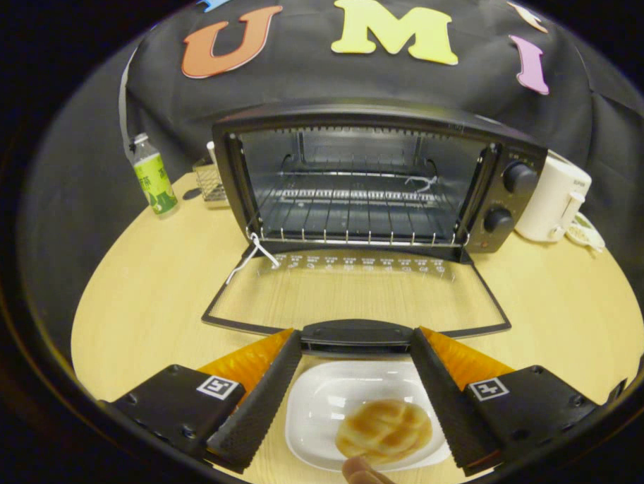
How far is the white plate seen at (315, 408) from where the picture was taken?
(a) 13.5 centimeters
(b) 19.6 centimeters
(c) 41.1 centimeters
(d) 28.4 centimeters
=> a
I'm trying to figure out if the black toaster oven seen at (509, 196) or the white kettle seen at (551, 201) is closer to the camera. Which?
(a) the white kettle
(b) the black toaster oven
=> b
Estimate the distance from the camera to the point at (532, 152).
(a) 63.0 centimeters
(b) 28.8 centimeters
(c) 13.2 centimeters
(d) 6.0 centimeters
=> c
How far does the camera sit from the point at (482, 294)?
(a) 21.3 centimeters
(b) 9.9 centimeters
=> a
Compare the point at (369, 129) with the point at (488, 313): which one is closer to the camera?
(a) the point at (488, 313)
(b) the point at (369, 129)
=> b
Is the point at (219, 257) or is the point at (240, 308) the farther one from the camera?
(a) the point at (240, 308)
(b) the point at (219, 257)
=> b
the depth at the point at (202, 123)?
(a) 27.0 centimeters
(b) 14.9 centimeters
(c) 88.9 centimeters
(d) 49.0 centimeters
=> d
